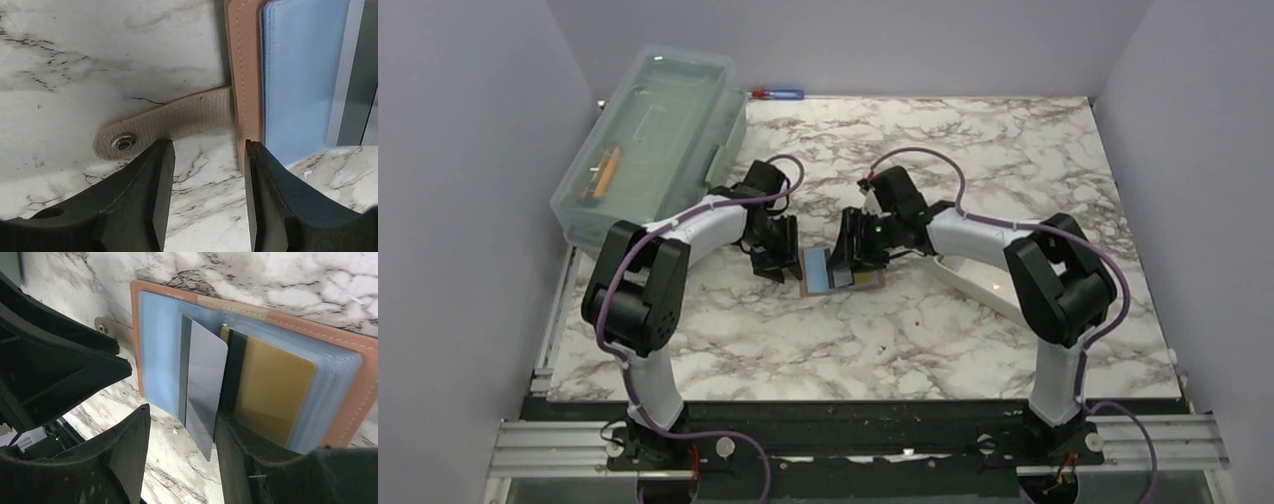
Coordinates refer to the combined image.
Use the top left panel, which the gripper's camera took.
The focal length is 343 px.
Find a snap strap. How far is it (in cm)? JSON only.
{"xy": [169, 119], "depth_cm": 14.2}
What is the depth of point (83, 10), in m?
0.104
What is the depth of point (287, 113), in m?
0.152
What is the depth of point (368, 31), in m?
0.134
